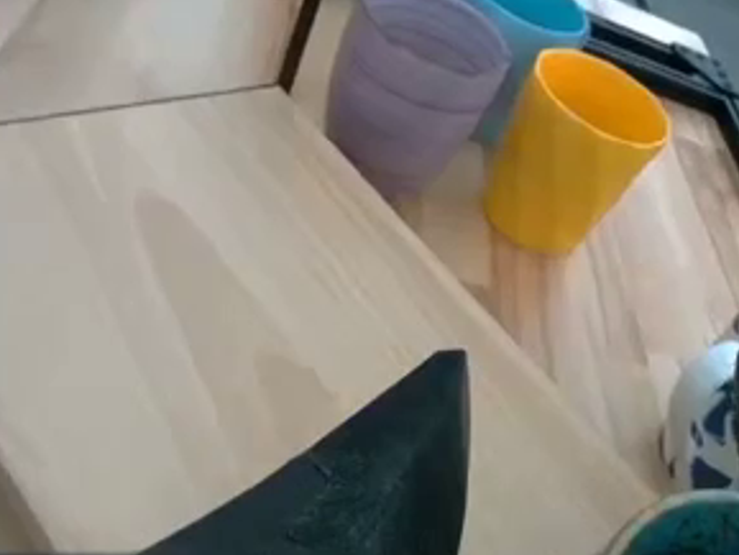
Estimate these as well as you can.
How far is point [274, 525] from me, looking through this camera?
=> 64 mm.
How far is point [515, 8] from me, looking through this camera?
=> 548 mm.
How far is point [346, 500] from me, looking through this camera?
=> 68 mm.
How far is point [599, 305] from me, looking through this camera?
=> 490 mm.
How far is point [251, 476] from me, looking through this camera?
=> 299 mm.
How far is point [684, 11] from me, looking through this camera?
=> 3539 mm.
